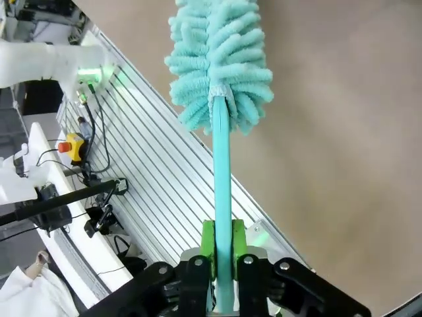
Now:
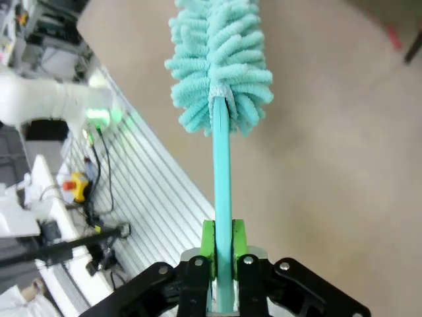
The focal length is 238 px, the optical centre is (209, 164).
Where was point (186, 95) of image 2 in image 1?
moved
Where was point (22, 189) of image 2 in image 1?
[20, 158]
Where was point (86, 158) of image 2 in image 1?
[80, 117]
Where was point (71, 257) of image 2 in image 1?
[70, 221]
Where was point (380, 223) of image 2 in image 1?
[385, 159]
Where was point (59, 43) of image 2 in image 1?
[50, 16]
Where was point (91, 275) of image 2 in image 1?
[91, 236]
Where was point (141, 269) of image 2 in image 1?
[140, 227]
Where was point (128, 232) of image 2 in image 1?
[125, 188]
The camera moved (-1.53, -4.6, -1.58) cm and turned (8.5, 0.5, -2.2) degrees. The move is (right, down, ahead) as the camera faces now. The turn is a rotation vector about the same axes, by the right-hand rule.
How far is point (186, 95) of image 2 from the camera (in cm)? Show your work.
Same point in image 1: it moved, so can't triangulate
Estimated depth ≈ 13.4 cm
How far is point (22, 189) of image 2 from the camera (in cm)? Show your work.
Same point in image 1: (20, 158)
Lens distortion: too large to triangulate
Estimated depth ≈ 81.9 cm
